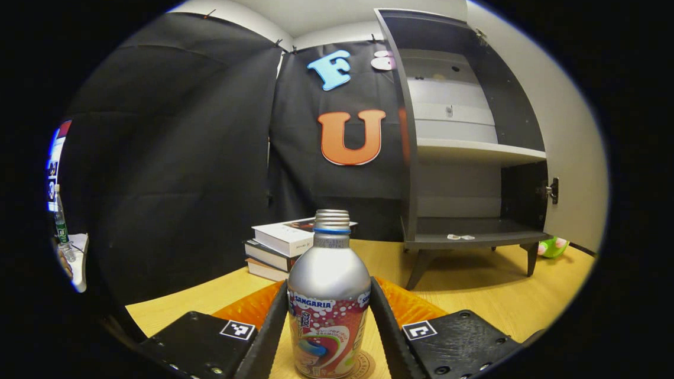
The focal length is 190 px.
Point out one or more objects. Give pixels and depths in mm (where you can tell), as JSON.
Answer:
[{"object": "round brown coaster", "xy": [366, 369]}, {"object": "small knob", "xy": [551, 190]}, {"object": "silver bottle", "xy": [329, 314], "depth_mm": 84}, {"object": "green toy", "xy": [552, 246]}, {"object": "grey cabinet", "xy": [466, 155], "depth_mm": 342}]

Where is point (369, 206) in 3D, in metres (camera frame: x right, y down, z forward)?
(0.131, 0.076, 0.758)

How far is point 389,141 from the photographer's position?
0.743 metres

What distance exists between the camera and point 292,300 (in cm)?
9.4

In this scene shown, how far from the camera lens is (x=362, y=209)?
76.7 cm

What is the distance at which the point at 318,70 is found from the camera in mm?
874

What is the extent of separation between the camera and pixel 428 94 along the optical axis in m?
0.532

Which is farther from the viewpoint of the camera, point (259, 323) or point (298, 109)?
point (298, 109)

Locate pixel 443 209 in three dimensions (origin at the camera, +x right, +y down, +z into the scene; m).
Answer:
(0.333, 0.066, 0.524)

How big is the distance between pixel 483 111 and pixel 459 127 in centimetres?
15.1

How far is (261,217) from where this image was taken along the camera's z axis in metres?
0.809

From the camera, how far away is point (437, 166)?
20.57 inches

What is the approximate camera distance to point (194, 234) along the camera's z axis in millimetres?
588

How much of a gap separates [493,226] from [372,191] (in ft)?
1.583

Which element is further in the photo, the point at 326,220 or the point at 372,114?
the point at 372,114

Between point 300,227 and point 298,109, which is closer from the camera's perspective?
point 300,227

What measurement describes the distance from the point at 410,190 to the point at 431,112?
41.3 centimetres

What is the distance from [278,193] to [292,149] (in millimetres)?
241
